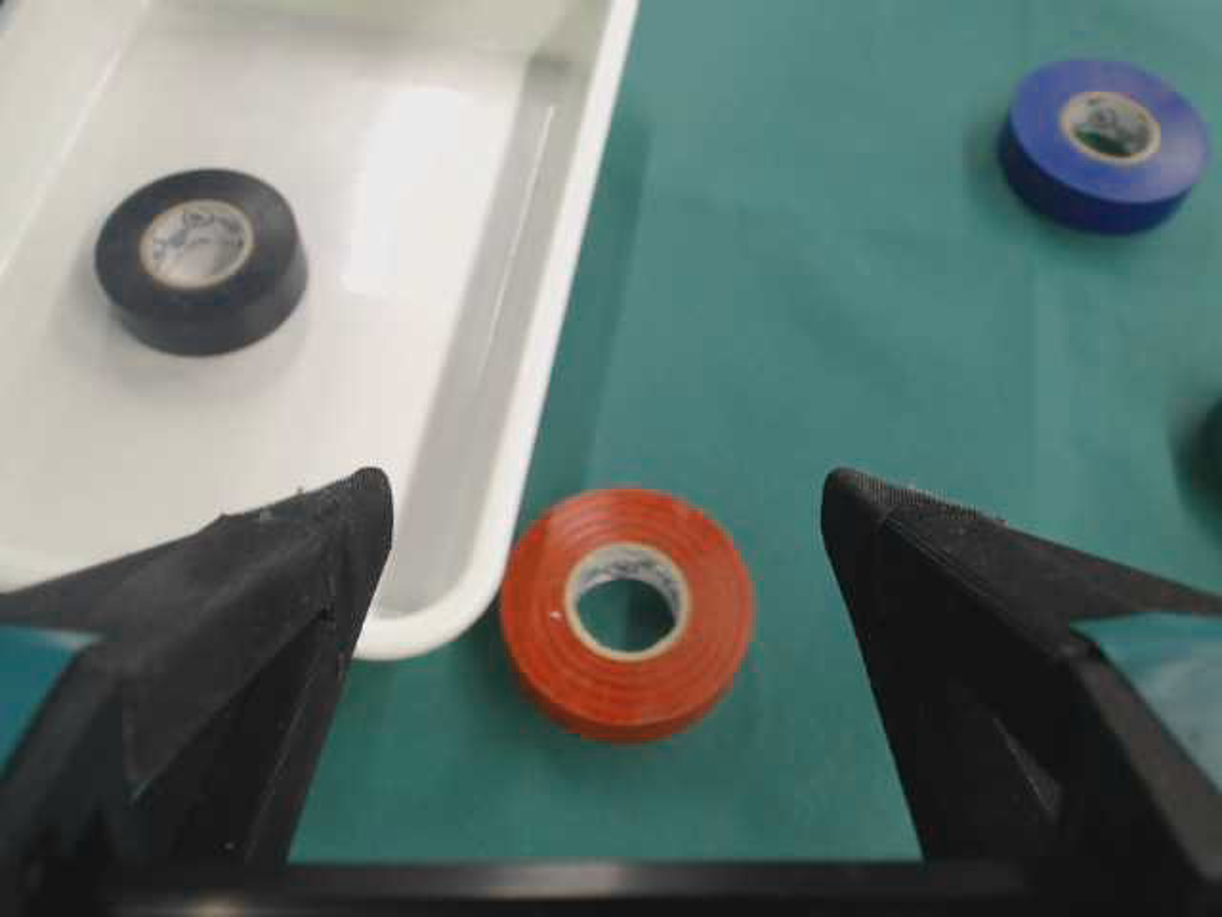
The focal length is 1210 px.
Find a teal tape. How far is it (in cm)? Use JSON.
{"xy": [1169, 654], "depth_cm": 9.5}
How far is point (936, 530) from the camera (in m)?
0.131
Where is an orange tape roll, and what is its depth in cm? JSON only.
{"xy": [613, 696], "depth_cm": 34.0}
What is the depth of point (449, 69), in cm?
48.4
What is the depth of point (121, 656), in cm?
9.5
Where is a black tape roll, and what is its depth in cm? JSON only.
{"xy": [197, 258], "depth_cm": 41.7}
